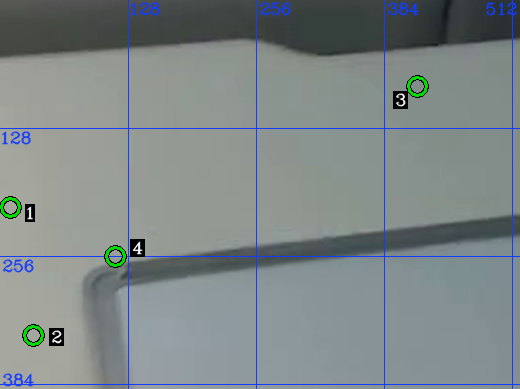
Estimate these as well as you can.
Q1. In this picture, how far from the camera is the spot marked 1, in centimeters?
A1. ~66.2 cm.

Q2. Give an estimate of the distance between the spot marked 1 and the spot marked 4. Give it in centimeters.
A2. ~7.5 cm.

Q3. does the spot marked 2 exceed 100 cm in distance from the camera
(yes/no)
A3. No.

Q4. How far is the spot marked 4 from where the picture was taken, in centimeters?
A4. ~63.0 cm.

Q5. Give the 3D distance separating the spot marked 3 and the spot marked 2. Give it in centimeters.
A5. ~31.8 cm.

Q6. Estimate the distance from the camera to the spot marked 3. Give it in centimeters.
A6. ~76.9 cm.

